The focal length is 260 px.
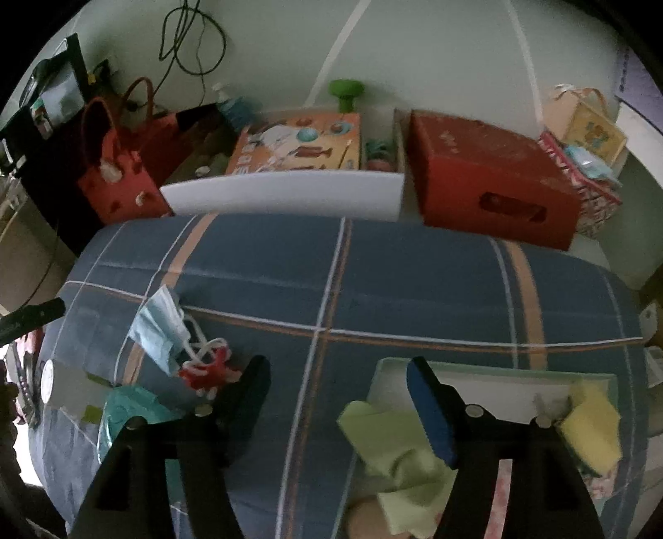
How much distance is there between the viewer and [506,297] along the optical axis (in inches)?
9.45

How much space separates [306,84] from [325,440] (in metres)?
0.645

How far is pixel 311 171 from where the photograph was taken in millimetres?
312

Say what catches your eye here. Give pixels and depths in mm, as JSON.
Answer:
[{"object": "tray", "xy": [489, 376], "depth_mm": 181}, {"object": "green cloth", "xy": [393, 447], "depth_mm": 137}]

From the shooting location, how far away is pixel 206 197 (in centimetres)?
35.6

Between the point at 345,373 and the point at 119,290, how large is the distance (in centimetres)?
34.1

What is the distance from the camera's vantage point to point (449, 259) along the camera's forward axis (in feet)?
0.895

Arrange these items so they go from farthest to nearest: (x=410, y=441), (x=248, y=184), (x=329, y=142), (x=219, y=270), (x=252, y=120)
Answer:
(x=252, y=120) → (x=329, y=142) → (x=248, y=184) → (x=219, y=270) → (x=410, y=441)

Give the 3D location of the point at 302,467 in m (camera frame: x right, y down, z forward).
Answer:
(-0.027, 0.144, 0.172)

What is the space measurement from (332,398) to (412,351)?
0.083m

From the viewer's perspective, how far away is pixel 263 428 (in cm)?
19.0

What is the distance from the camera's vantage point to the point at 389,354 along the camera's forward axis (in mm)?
220

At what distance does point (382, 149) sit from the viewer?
0.434 meters

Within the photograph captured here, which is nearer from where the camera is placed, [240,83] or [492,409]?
[492,409]

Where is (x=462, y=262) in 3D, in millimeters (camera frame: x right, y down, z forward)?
(148, -35, 270)

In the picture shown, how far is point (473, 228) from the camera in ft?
1.211

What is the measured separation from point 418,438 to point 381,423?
0.105 ft

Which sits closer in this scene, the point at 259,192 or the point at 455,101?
the point at 259,192
